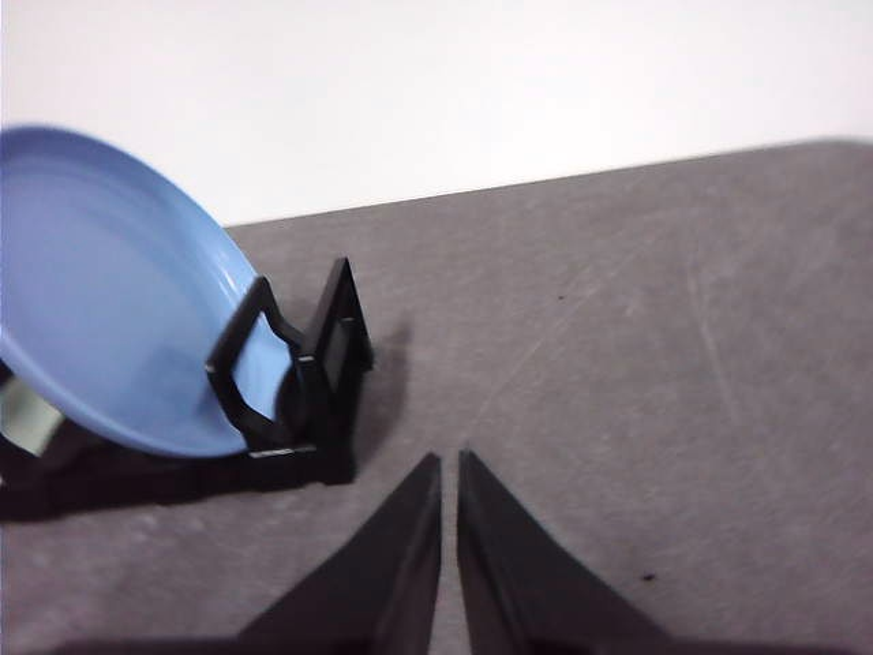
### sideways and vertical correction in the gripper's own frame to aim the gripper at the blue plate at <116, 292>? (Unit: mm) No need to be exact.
180 mm left / 33 mm down

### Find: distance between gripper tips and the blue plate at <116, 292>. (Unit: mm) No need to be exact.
283 mm

